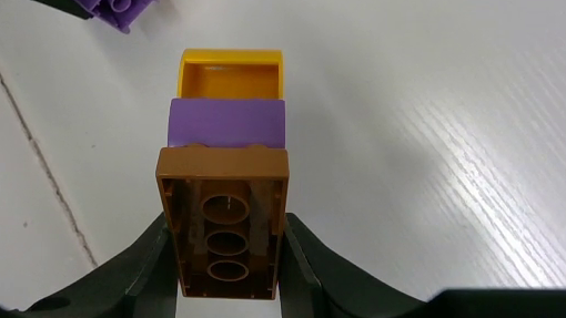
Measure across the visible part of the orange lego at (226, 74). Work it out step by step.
Actual span ~ 3.2 cm
Edges: (179, 74), (282, 74)
Span in pixels = 282 - 179 = 103 px
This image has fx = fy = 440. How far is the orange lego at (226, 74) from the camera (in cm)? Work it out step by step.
Depth = focal length * actual span / span in pixels = 440 * 3.2 / 103 = 13.7 cm
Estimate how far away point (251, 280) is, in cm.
14.2
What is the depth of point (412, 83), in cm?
26.7
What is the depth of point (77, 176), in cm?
36.2
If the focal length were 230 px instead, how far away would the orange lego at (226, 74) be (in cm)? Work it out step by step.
Depth = focal length * actual span / span in pixels = 230 * 3.2 / 103 = 7.1 cm
